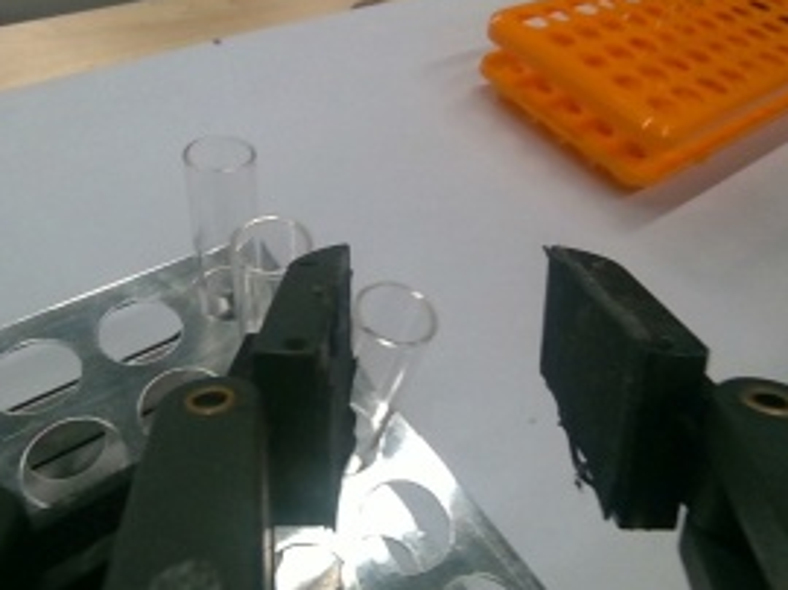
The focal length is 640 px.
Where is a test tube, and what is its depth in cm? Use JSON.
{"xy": [220, 156], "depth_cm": 13.4}
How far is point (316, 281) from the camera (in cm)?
9.6
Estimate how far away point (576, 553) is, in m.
0.203
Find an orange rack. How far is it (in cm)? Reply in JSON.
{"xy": [649, 62], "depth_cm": 33.3}
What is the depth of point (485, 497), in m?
0.211
